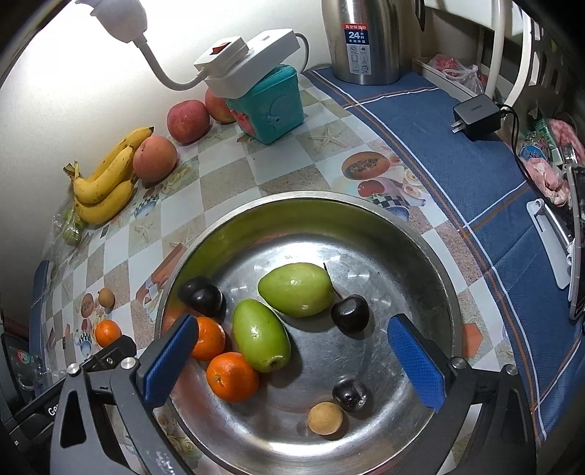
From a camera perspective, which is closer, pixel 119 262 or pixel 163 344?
pixel 163 344

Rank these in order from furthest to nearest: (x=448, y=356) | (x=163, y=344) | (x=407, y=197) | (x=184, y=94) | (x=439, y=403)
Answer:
(x=184, y=94) → (x=407, y=197) → (x=448, y=356) → (x=163, y=344) → (x=439, y=403)

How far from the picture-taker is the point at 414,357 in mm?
75

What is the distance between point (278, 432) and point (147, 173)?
0.35 m

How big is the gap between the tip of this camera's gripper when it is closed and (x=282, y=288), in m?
0.03

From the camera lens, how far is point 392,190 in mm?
195

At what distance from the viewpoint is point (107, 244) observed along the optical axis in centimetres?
27.0

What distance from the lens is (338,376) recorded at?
14.7 cm

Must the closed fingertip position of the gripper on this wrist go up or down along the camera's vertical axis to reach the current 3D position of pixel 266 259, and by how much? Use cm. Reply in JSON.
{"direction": "up", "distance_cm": 2.9}

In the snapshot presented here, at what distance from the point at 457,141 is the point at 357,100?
15.5 centimetres

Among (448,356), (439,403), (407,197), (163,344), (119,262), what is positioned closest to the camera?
(439,403)

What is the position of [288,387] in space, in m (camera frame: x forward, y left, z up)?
(0.152, 0.002, -0.106)

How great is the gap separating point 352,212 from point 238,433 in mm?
204

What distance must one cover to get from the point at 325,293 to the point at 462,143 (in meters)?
0.26

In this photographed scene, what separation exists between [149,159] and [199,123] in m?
0.10

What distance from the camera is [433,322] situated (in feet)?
0.42

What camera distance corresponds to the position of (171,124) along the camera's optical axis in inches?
10.86

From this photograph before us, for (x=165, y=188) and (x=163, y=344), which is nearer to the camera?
(x=163, y=344)

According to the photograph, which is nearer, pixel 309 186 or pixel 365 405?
pixel 365 405

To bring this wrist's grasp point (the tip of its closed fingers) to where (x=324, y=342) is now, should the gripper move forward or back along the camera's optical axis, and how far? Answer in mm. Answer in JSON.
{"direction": "forward", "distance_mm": 31}

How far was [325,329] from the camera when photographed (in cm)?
16.4

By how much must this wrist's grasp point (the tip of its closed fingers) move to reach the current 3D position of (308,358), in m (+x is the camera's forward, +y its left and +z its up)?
(0.029, -0.012, -0.046)

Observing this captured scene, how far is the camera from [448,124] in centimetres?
21.7

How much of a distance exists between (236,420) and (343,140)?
0.31 metres

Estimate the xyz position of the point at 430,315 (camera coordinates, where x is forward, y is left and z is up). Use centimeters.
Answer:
(13.3, -9.9, -4.6)

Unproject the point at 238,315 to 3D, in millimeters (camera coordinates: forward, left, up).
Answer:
(153, 38, -46)

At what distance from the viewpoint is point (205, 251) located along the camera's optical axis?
0.19 meters
